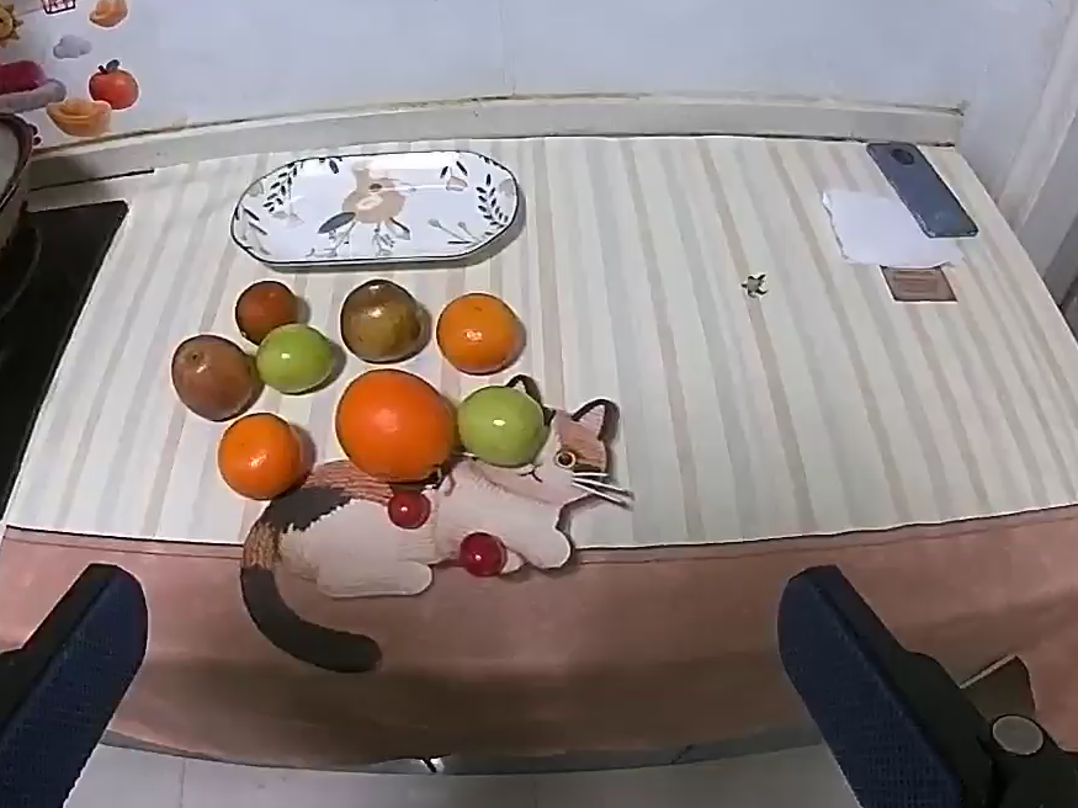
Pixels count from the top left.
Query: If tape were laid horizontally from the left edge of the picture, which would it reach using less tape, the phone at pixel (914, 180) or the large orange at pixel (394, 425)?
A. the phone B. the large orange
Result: B.
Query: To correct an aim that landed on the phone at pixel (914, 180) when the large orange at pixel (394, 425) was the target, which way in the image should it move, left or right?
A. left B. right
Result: A.
